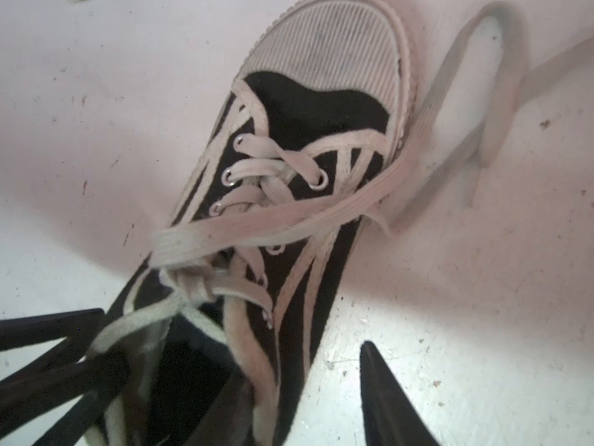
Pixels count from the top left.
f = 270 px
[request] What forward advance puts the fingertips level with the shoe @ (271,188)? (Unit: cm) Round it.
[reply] 5cm
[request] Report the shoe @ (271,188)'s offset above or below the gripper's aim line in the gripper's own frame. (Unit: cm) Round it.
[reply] Up: 4cm
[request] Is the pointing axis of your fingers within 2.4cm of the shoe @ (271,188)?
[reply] Nope
